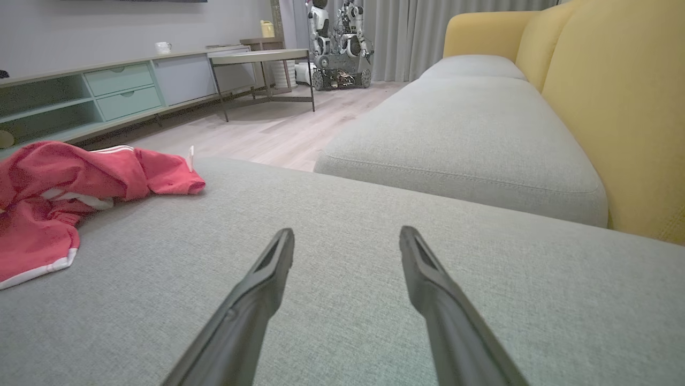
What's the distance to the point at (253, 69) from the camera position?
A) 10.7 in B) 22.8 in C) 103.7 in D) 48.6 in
C
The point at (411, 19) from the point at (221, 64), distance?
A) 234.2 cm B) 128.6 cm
A
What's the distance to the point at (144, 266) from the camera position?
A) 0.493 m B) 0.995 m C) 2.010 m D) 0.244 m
D
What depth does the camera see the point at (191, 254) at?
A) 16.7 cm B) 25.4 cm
B
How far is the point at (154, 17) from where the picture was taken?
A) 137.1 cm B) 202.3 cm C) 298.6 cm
B
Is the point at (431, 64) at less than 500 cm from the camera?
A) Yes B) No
A
